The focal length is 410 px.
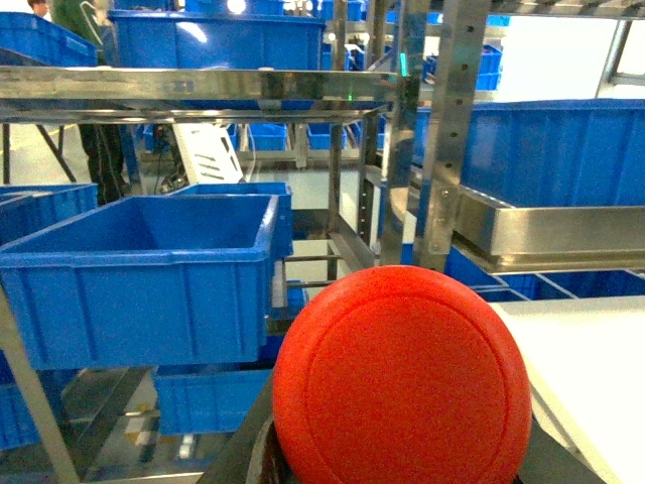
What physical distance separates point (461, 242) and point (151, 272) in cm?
52.7

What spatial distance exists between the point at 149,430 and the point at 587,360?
1292 mm

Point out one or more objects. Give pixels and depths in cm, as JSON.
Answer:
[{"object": "red button", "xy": [402, 378], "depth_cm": 6.3}]

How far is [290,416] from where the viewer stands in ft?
0.210

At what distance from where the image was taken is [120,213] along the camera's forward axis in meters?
0.896

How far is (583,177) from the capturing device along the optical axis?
0.604 metres

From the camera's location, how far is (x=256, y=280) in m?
0.555

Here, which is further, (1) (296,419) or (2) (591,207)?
(2) (591,207)

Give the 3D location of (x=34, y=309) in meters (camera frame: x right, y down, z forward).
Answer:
(-0.392, 0.077, 0.533)

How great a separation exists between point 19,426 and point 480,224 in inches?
43.57

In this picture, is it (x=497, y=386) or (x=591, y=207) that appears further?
(x=591, y=207)

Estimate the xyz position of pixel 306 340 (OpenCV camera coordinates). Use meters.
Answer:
(-0.004, 0.014, 0.065)

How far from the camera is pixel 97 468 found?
0.921 meters

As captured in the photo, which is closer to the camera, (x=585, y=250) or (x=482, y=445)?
(x=482, y=445)

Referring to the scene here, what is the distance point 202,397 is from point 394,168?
720 millimetres

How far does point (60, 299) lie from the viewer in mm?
530

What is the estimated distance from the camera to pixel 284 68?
0.942 m

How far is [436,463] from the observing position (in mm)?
63
